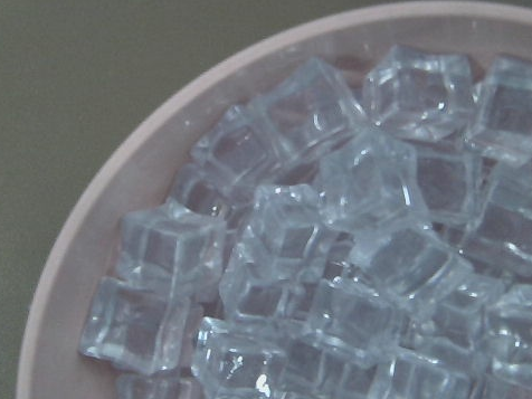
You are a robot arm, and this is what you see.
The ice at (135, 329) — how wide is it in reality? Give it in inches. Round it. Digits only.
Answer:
1
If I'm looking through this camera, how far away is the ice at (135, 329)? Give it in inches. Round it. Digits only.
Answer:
6
